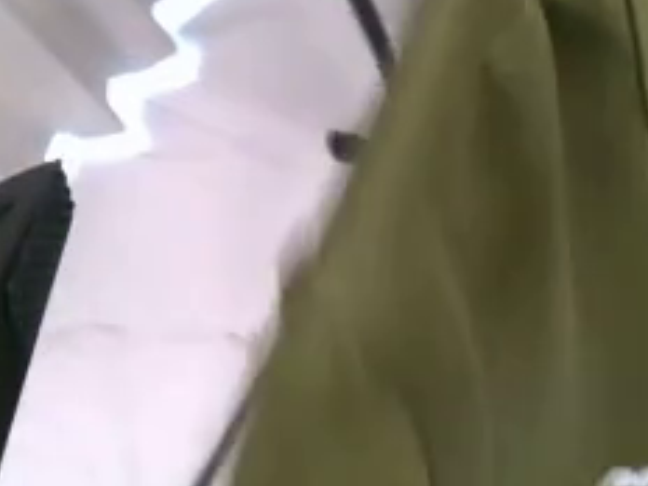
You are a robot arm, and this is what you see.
What distance is pixel (202, 263) from the camera at? In m, please. -> 1.43 meters
What distance is pixel (280, 219) from the camera at? In m, please. -> 1.41 meters
What distance is pixel (208, 213) from the camera at? In m, please. -> 1.46 meters
What distance is pixel (6, 54) from the camera at? In m, please. -> 1.42 meters
What distance is pixel (74, 333) from the camera at? In m, please. -> 1.45 meters
What distance is pixel (54, 51) from the camera at? In m, please. -> 1.48 meters
